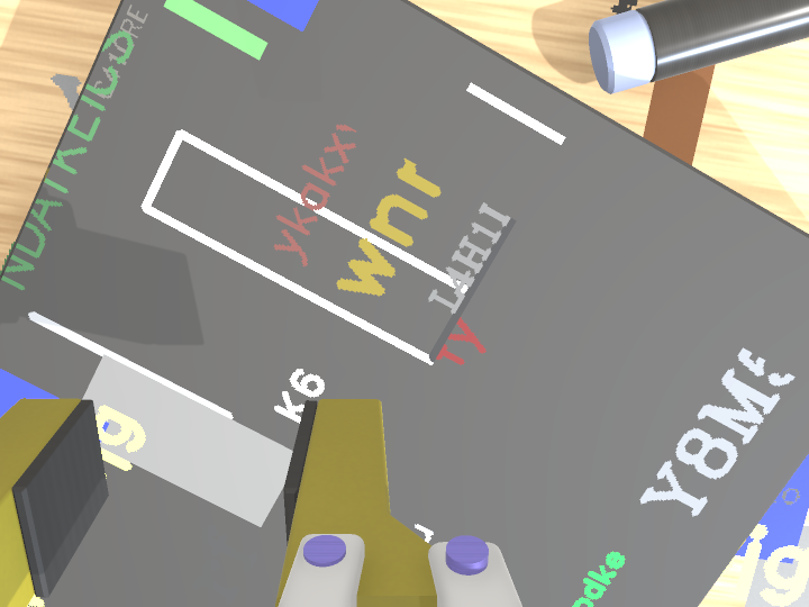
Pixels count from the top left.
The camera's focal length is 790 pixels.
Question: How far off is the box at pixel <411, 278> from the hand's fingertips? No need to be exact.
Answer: 0.05 m

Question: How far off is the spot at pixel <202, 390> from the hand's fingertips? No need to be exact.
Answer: 0.04 m

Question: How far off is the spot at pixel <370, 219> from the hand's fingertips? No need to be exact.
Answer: 0.06 m

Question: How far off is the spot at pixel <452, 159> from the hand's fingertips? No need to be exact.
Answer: 0.07 m

